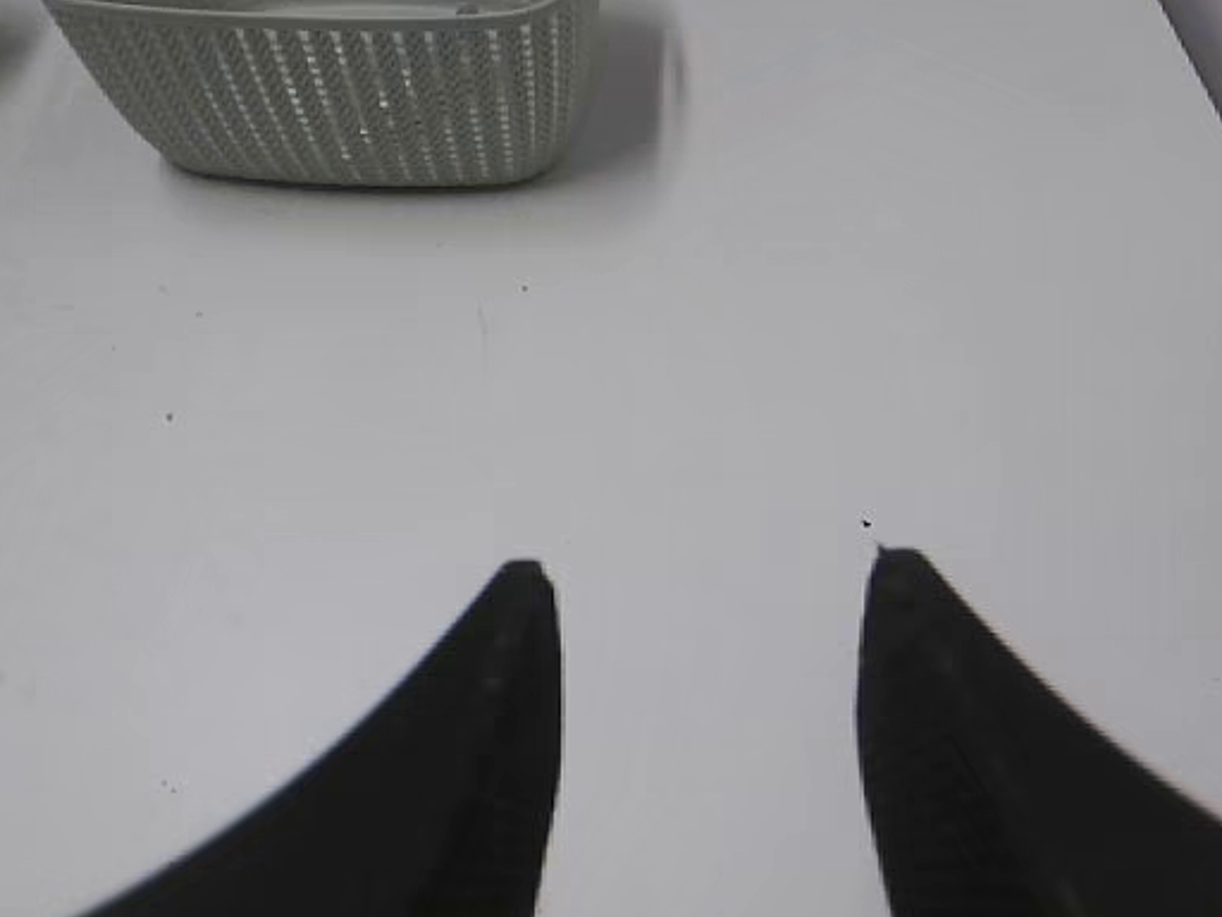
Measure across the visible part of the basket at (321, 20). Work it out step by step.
Physical size: about 18.8 cm
Edge pixels: (63, 32), (590, 32)
Size in pixels = 590 - 63 = 527 px
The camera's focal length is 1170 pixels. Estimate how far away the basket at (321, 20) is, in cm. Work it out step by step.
Distance = focal length * physical size / size in pixels = 1170 * 18.8 / 527 = 41.7 cm
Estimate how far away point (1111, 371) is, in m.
0.428
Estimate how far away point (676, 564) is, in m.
0.377
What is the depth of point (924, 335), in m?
0.437
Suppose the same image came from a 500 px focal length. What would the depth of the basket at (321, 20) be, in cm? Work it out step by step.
Distance = focal length * physical size / size in pixels = 500 * 18.8 / 527 = 17.8 cm
